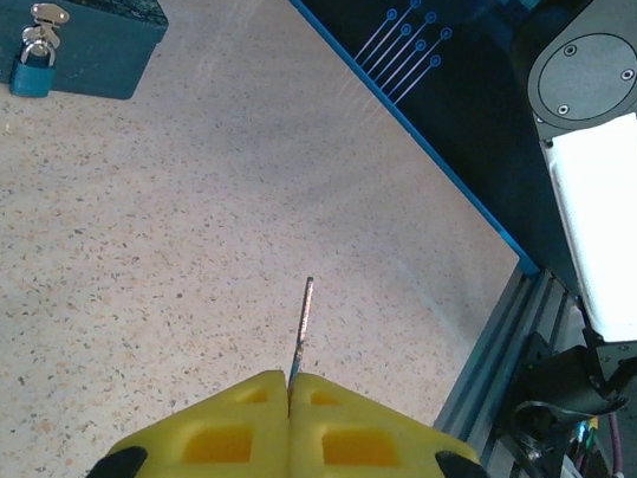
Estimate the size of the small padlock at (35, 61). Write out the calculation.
True span ≈ 4.1 cm
Edge pixels: (27, 96), (41, 39)
Apparent span = √((41 - 27)² + (96 - 39)²) = 59 px
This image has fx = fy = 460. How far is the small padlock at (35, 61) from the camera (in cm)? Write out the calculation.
Distance = focal length · true span / apparent span = 460 · 4.1 / 59 = 32.0 cm
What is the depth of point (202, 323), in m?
0.30
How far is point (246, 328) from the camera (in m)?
0.32
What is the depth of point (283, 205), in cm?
42.6
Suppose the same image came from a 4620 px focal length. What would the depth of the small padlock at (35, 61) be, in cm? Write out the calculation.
Distance = focal length · true span / apparent span = 4620 · 4.1 / 59 = 321.1 cm
